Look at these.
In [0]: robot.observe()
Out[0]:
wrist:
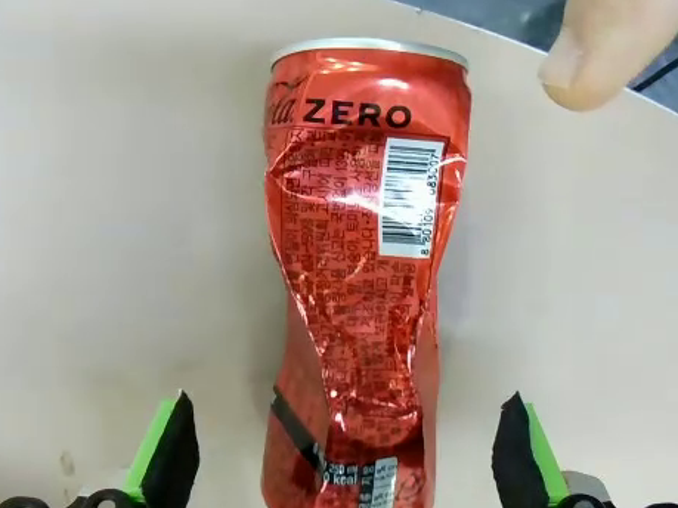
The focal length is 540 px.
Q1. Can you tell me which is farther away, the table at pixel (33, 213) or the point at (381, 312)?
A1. table at pixel (33, 213)

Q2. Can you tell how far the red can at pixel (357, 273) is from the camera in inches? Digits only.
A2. 5.0

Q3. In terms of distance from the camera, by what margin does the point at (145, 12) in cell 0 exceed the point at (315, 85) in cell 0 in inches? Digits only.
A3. 1.0

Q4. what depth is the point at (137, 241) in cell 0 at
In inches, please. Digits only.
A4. 6.1

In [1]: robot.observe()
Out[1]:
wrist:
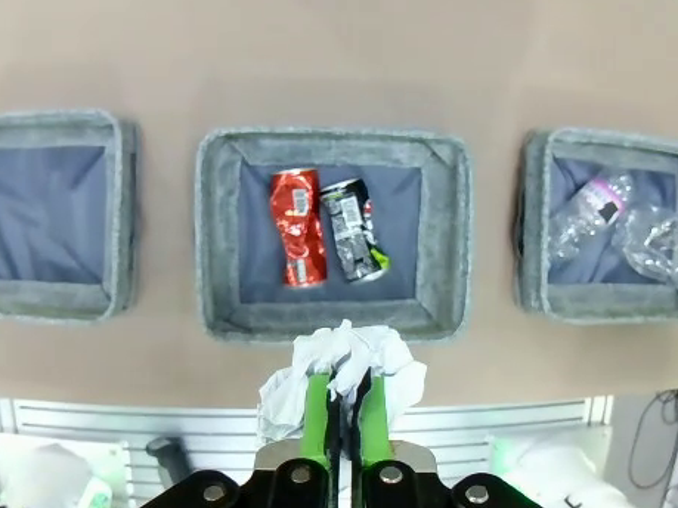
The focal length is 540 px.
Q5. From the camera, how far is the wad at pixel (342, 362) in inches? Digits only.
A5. 5.9

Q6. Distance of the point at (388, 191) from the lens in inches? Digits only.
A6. 24.0

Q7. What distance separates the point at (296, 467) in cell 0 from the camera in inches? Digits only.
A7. 5.2

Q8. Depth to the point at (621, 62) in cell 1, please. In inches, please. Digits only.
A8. 24.8

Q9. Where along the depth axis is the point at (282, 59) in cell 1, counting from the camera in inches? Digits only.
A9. 23.2

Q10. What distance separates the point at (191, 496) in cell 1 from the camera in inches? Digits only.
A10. 3.8

